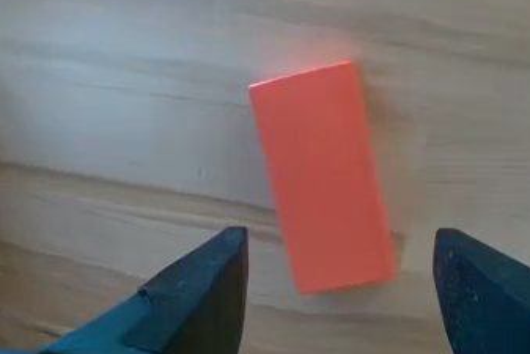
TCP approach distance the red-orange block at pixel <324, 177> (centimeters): 3.2
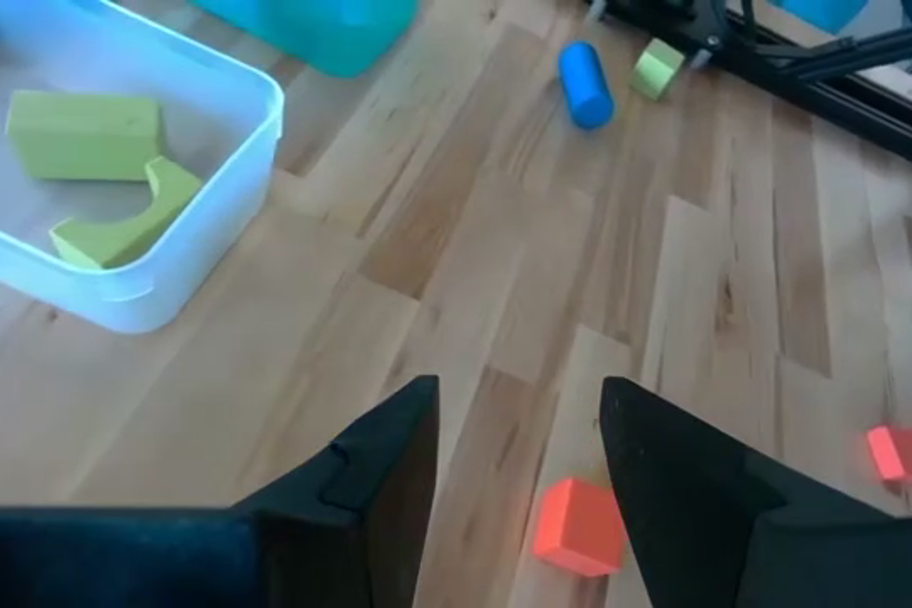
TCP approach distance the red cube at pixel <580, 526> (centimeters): 9.0
